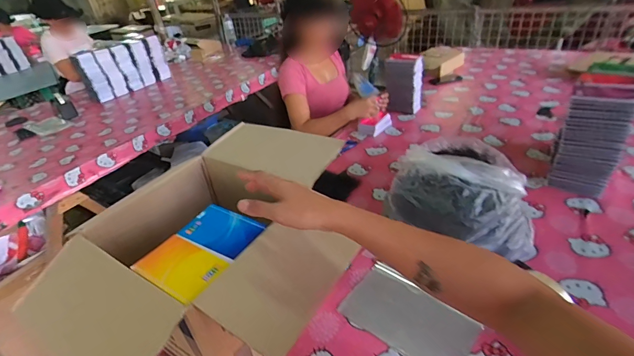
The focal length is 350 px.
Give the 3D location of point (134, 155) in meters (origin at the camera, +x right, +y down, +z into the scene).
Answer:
(-0.885, -0.108, 1.699)

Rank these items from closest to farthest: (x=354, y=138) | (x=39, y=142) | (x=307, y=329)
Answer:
(x=307, y=329), (x=354, y=138), (x=39, y=142)

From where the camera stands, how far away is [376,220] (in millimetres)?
412

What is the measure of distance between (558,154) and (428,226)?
0.578 meters

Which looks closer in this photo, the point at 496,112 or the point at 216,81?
the point at 496,112

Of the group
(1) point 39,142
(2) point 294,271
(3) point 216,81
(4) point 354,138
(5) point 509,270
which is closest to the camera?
(5) point 509,270

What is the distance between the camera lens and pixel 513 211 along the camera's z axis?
76.8 cm

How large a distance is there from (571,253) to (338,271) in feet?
2.322

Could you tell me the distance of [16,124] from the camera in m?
2.064

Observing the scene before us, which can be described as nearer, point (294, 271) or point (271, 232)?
point (294, 271)

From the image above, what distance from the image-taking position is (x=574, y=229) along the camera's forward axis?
37.44 inches

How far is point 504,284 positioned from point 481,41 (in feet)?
8.676

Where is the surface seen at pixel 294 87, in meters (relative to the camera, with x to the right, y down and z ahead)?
(-0.093, -0.368, 1.423)

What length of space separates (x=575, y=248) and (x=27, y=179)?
196.7cm

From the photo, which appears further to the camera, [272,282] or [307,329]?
[307,329]

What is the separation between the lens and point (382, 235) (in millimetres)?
405

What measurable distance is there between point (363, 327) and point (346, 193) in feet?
1.577

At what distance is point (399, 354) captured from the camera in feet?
2.205

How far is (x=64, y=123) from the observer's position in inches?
79.08

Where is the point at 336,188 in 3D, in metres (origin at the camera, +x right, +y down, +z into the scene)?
(0.064, 0.035, 1.142)

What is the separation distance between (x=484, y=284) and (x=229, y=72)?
8.521 ft

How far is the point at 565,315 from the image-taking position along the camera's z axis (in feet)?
1.045

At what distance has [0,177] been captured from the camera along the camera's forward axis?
4.919 feet
